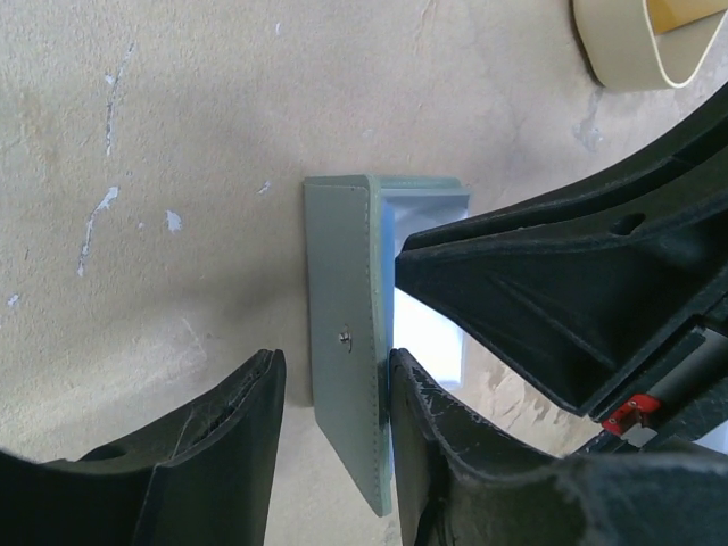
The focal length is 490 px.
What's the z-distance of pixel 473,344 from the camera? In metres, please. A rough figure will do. Approximately 0.29 metres.
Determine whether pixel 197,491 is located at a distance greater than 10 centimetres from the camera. No
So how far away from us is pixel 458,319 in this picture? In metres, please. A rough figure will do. I'd estimate 0.17 metres.
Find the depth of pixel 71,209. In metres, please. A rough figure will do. Roughly 0.15 metres.
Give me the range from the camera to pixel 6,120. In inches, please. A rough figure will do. Somewhere near 5 inches.
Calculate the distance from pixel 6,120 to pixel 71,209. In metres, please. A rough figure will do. ~0.03 metres
